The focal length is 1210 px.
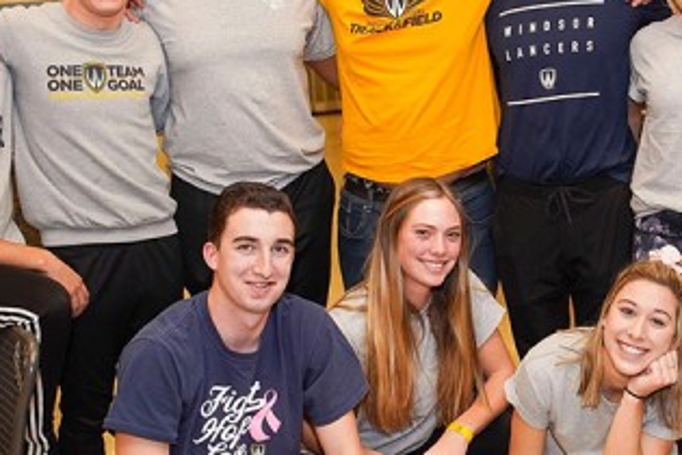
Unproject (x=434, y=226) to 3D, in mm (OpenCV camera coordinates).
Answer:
(218, -3, 2817)

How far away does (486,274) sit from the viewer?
3356mm

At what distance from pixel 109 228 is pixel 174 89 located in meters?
0.42

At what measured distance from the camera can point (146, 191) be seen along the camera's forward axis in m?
3.09

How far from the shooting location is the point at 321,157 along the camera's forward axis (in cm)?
341

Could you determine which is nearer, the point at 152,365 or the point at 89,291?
the point at 152,365

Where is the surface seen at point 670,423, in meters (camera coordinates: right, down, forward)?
(0.74, 0.44, 2.65)

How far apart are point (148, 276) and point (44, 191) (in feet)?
1.07

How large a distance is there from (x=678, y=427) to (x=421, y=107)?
107cm

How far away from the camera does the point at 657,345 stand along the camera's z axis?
2.58 meters

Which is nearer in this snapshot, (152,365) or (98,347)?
(152,365)

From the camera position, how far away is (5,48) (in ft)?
10.0

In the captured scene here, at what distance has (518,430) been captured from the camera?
2756 mm

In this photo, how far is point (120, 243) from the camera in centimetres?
309

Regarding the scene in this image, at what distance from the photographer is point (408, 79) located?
3190 millimetres

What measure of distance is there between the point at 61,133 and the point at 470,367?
116cm

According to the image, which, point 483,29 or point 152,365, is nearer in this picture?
point 152,365

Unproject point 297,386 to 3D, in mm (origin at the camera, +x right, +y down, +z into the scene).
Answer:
(-93, 347, 2650)

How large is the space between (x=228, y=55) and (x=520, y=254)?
925 mm

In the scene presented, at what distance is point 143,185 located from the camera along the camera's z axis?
10.1 feet

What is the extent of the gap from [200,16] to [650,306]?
1414mm
